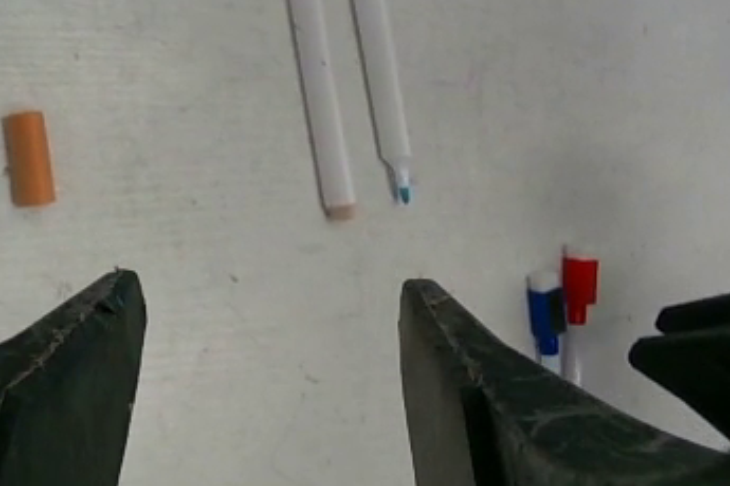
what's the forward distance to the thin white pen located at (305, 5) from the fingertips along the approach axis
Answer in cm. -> 18.4
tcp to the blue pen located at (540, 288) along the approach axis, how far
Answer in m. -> 0.147
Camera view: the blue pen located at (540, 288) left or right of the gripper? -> right
